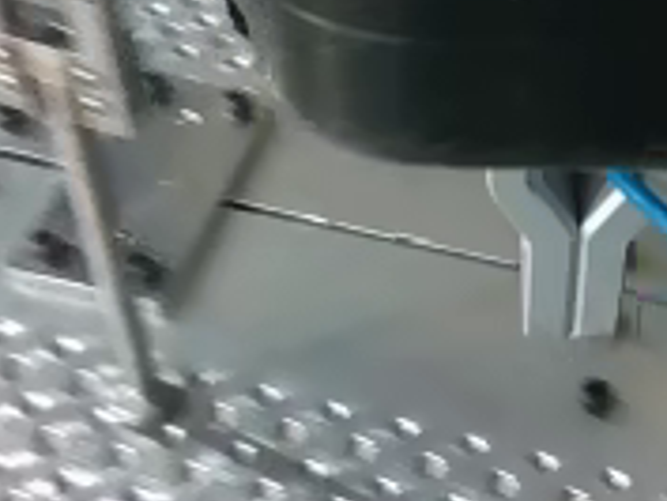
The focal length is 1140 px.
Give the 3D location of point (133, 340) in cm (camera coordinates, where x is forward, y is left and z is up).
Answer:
(30.6, 5.1, -2.3)

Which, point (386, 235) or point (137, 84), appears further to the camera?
point (386, 235)

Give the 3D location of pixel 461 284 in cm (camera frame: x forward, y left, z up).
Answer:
(35.7, -4.0, -1.1)

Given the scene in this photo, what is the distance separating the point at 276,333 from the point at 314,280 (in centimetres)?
2.3

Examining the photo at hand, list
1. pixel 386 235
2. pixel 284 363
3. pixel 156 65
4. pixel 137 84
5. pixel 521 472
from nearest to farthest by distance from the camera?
pixel 137 84 → pixel 521 472 → pixel 284 363 → pixel 386 235 → pixel 156 65

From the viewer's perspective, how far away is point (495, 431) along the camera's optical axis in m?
0.32

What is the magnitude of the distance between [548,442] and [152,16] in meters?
0.24

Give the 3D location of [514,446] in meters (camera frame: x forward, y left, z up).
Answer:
(0.315, -0.050, -0.055)

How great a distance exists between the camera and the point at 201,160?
1.289ft

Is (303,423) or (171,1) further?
(171,1)

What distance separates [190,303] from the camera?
0.35 metres

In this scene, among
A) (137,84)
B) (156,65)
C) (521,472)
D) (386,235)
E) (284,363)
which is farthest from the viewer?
(156,65)

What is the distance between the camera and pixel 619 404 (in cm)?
32.4

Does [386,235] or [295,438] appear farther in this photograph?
[386,235]

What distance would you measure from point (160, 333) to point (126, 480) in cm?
4.9

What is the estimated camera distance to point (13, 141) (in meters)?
0.40

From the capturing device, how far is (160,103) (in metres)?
0.41

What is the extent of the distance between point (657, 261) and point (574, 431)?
7.4 cm

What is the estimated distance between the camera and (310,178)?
1.278 ft

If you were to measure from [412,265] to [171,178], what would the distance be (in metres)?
0.09

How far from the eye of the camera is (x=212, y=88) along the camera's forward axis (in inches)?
16.46

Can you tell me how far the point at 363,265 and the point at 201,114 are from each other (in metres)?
0.09

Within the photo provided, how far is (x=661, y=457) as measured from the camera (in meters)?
0.31
